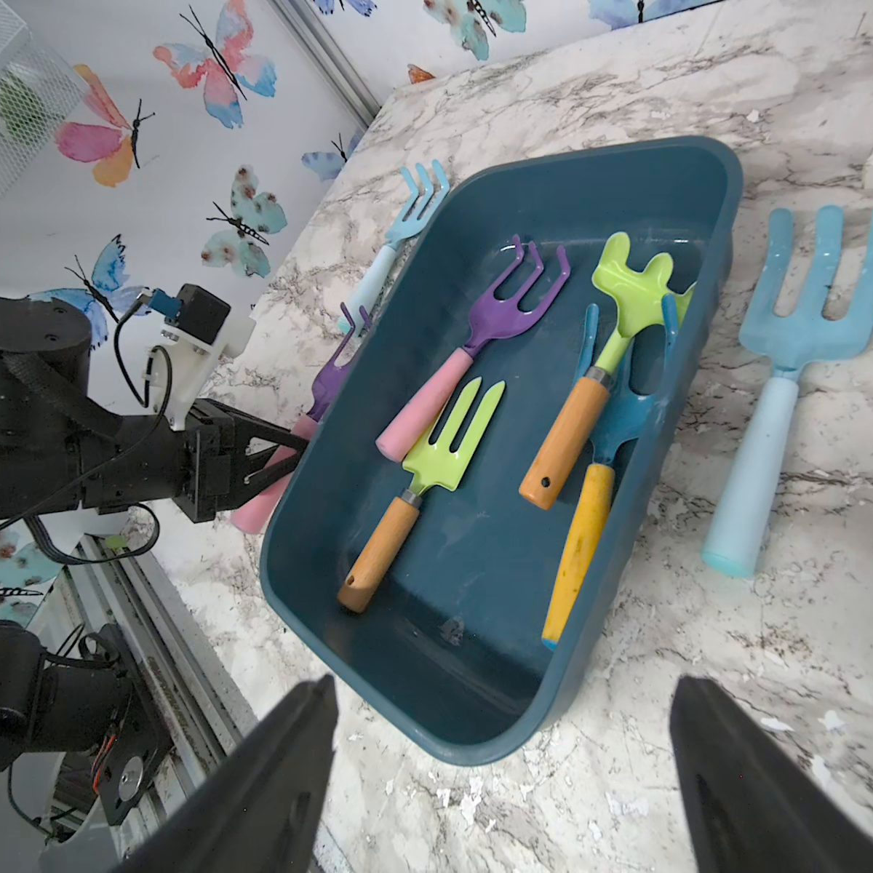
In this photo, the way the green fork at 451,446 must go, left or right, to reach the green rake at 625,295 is right.
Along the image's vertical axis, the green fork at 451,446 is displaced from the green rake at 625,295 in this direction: down.
